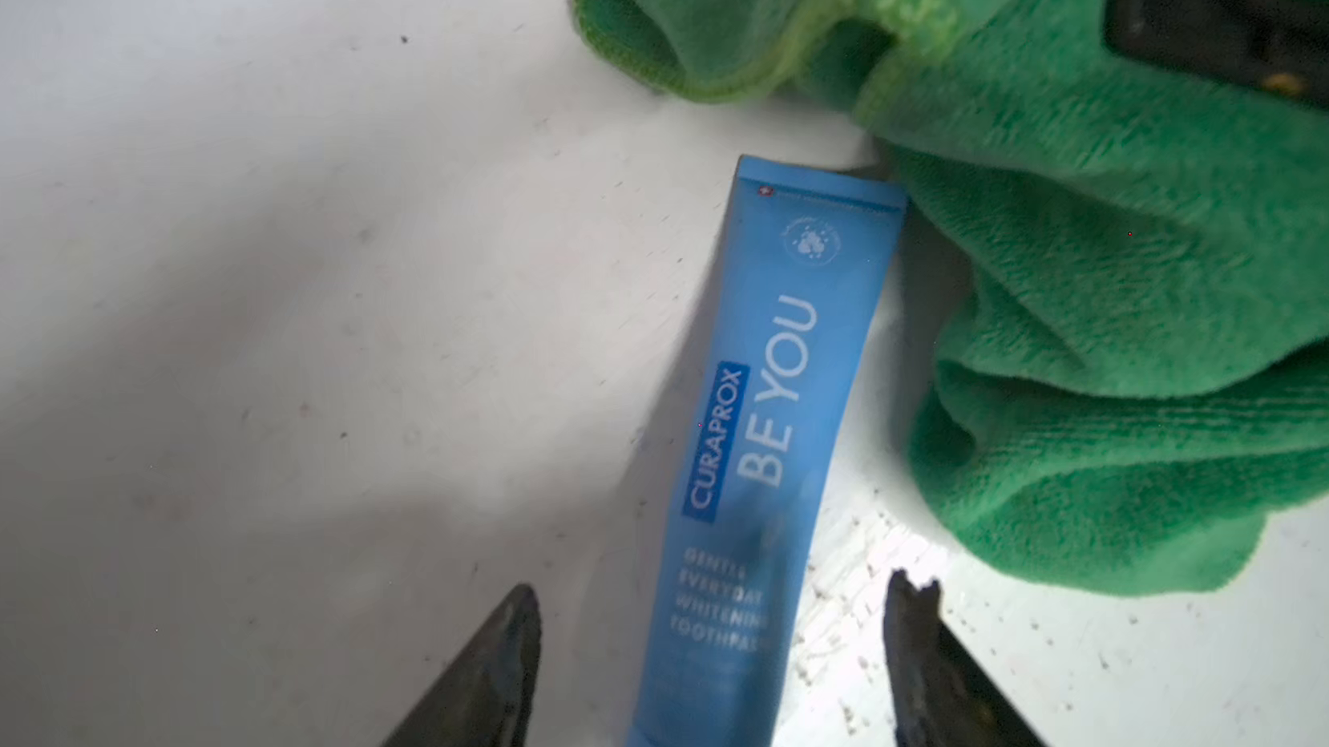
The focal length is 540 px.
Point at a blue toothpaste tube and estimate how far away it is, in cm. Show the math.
Position in the image: (813, 224)
Opposite edges: (682, 472), (819, 500)
Apparent size = √((819 − 682)² + (500 − 472)²) = 140 px
Actual size ≈ 3.3 cm
Depth = focal length × actual size ÷ apparent size = 540 × 3.3 ÷ 140 = 12.7 cm
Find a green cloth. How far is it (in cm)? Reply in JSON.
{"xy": [1208, 347], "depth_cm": 7.7}
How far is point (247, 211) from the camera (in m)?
0.131
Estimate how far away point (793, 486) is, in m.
0.126
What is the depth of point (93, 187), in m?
0.128
